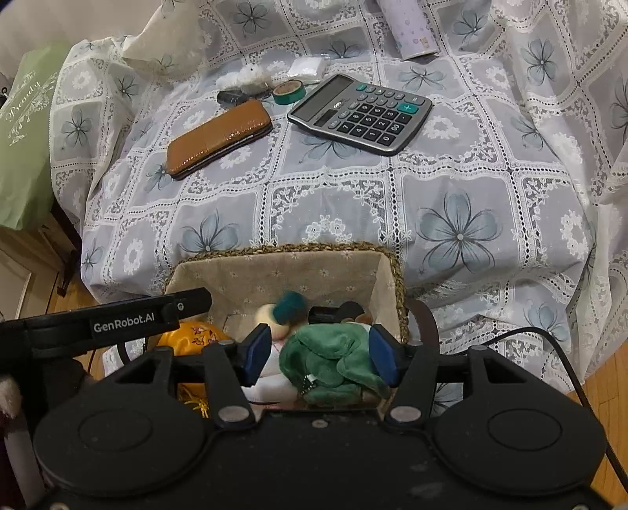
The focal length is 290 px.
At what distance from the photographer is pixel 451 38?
338mm

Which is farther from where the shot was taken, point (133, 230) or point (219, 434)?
point (133, 230)

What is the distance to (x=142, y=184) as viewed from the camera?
0.358 m

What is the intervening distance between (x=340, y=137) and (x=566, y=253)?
0.822 ft

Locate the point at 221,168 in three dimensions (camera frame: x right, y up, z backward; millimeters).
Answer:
(-116, 109, -324)

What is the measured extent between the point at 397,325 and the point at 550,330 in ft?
0.581

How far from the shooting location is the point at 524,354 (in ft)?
0.677

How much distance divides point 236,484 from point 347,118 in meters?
0.329

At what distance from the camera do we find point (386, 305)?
227 mm

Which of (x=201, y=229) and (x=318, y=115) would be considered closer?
(x=201, y=229)

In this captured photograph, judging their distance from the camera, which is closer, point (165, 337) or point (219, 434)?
point (219, 434)

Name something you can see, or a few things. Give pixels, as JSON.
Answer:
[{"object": "green plush", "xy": [333, 361]}]

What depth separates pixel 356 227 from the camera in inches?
9.67

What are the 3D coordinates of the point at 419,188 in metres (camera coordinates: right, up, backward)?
(0.087, 0.062, -0.237)

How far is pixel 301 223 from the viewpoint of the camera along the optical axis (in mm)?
257

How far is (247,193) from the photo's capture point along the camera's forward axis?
0.923ft

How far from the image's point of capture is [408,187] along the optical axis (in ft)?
0.785

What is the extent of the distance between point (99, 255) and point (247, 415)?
40.0cm
